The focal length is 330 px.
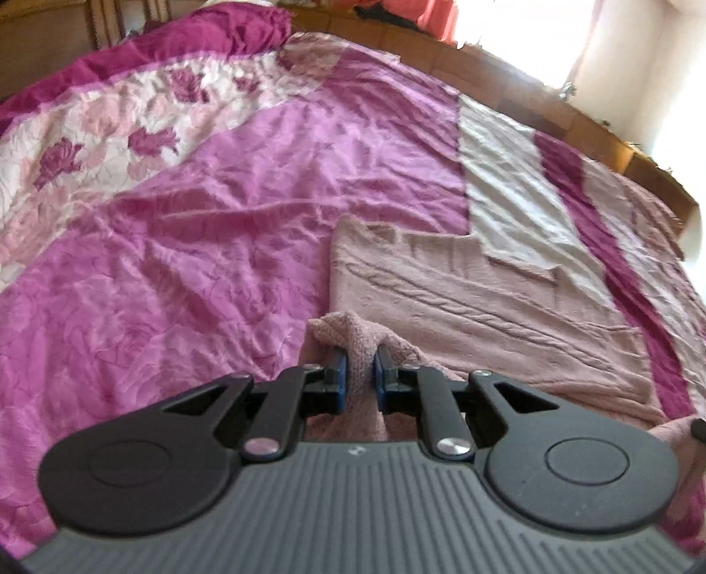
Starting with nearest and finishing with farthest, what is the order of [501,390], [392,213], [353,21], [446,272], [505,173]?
[501,390], [446,272], [392,213], [505,173], [353,21]

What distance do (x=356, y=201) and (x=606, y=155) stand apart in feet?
8.21

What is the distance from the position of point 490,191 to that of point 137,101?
0.66m

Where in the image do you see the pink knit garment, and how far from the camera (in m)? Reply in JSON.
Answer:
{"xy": [477, 300], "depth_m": 0.318}

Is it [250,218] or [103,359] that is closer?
[103,359]

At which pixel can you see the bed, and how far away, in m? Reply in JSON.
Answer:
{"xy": [176, 264], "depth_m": 0.257}

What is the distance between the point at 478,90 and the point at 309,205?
6.997 feet

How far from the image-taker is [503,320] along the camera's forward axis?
0.31 meters

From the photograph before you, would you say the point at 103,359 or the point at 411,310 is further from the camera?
the point at 411,310

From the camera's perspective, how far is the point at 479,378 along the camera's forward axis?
0.294ft

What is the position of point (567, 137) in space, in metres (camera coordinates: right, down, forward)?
(1.567, -1.012, 1.943)

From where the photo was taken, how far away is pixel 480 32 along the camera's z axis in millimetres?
2001

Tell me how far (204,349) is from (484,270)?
0.32 meters

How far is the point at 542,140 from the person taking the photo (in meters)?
0.91

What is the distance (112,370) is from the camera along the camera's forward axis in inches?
6.76

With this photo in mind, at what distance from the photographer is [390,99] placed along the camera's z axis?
77.7 cm

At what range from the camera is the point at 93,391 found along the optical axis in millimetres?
154

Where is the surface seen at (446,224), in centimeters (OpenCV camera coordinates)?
(12.3, -6.8, 44.4)

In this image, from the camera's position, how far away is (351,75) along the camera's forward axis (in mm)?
859
